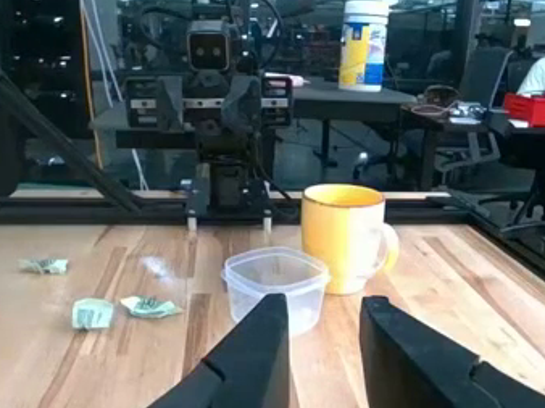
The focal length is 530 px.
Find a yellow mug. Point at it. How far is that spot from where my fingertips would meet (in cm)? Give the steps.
Where the fingertips would meet: pixel (329, 315), depth ≈ 10.9 cm
Yellow mug: pixel (345, 231), depth ≈ 52.0 cm
Ahead = object depth - fingertip depth = 52.0 - 10.9 = 41.1 cm
Right of the fingertips ≈ 5.6 cm
Down from the fingertips ≈ -1.3 cm
Total distance = √(ahead² + right² + down²) = √(41.1² + 5.6² + (-1.3)²) = 41.5 cm
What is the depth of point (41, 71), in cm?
332.9
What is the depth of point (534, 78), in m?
2.704
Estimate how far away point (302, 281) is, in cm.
48.3
